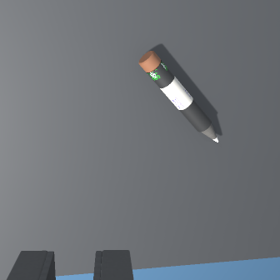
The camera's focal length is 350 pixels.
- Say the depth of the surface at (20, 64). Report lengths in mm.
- approximately 277 mm
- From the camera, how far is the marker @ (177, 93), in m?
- approximately 0.307 m
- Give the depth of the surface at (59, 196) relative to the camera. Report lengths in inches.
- approximately 13.2 in
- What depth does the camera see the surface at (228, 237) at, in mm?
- approximately 415 mm
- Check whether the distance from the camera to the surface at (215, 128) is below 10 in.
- no
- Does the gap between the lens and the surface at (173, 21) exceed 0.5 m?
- no
